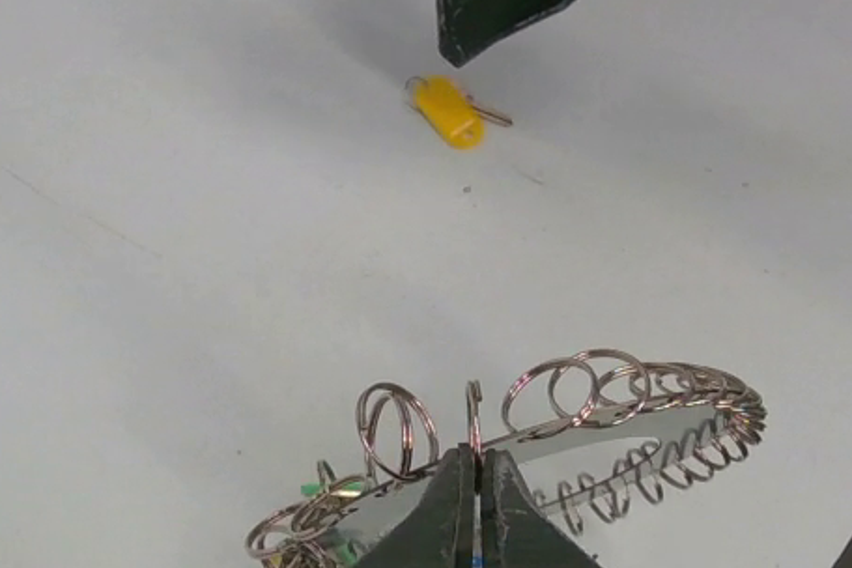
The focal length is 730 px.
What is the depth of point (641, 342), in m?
0.359
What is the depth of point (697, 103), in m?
0.402
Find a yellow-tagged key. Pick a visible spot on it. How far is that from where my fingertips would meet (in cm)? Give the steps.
Where the fingertips would meet: pixel (477, 466), depth: about 14.9 cm
Yellow-tagged key: pixel (436, 98), depth: about 39.7 cm
Ahead = object depth - fingertip depth = 39.7 - 14.9 = 24.8 cm
Right of the fingertips: about -2.6 cm
Down from the fingertips: about -17.1 cm
Straight-line distance = sqrt(ahead^2 + right^2 + down^2) = sqrt(24.8^2 + (-2.6)^2 + (-17.1)^2) = 30.2 cm
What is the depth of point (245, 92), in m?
0.417
